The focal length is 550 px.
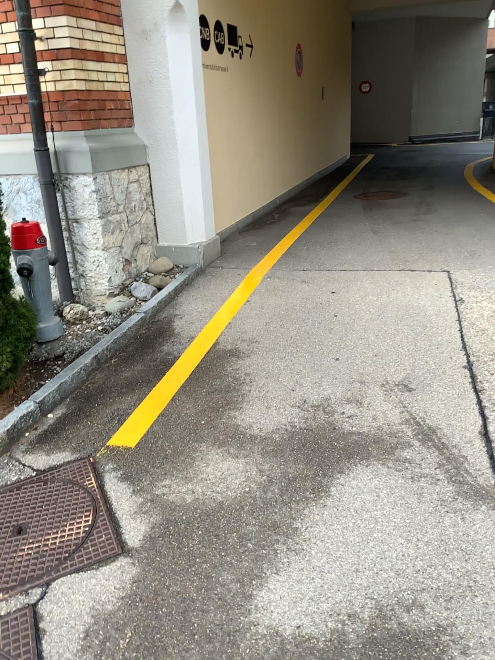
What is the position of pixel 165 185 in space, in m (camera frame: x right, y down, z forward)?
(-0.74, -1.24, 4.97)

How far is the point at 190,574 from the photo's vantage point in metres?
1.93

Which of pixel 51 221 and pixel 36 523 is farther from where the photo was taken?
pixel 51 221

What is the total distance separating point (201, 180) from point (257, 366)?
2.30 metres

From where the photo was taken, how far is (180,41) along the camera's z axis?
456cm

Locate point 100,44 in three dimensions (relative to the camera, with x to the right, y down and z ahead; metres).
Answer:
(-1.14, -2.18, 4.27)

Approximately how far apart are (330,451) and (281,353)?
105 cm

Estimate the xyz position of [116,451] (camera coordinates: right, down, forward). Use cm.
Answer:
(-64, 63, 267)

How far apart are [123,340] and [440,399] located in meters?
2.11

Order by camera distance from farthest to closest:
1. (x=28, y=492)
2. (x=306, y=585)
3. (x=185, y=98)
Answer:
(x=185, y=98), (x=28, y=492), (x=306, y=585)

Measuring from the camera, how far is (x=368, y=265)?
16.0 feet

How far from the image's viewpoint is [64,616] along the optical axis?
5.98 feet

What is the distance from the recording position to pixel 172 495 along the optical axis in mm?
2330

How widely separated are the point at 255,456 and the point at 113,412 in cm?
90

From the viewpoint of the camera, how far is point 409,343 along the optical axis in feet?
11.4

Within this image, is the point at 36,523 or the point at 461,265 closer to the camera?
the point at 36,523

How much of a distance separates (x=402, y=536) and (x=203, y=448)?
3.31ft

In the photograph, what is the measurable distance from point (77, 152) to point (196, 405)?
239 cm

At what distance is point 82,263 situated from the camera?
443 cm

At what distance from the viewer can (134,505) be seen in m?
2.29

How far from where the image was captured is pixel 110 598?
1871 mm

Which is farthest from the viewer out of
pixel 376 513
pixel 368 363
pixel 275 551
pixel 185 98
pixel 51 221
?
pixel 185 98
